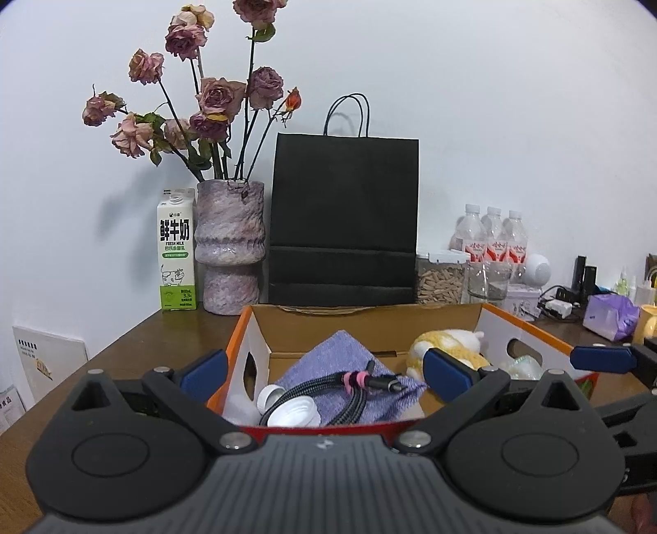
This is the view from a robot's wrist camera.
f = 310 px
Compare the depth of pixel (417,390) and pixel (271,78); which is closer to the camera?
pixel (417,390)
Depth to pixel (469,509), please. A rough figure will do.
about 37 mm
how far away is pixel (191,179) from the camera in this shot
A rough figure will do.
about 605 mm
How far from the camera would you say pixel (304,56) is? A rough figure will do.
about 555 mm
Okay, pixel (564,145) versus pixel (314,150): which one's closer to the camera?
pixel (314,150)
